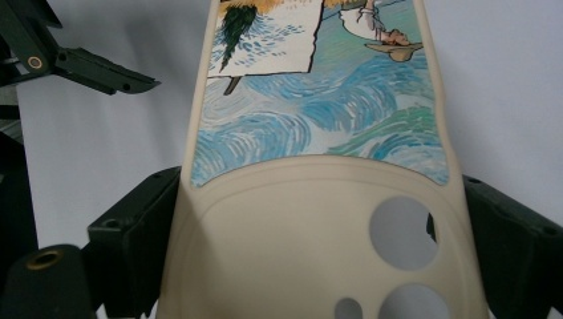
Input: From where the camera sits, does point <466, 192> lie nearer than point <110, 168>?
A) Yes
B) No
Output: A
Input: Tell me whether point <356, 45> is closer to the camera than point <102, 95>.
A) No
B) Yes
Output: B
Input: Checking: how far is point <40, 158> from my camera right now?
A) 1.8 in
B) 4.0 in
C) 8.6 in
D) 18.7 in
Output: C
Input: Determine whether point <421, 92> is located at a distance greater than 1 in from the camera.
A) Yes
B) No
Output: A
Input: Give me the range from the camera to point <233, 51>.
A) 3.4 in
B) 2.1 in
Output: A
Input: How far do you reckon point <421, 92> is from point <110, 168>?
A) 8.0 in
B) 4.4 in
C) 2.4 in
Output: A
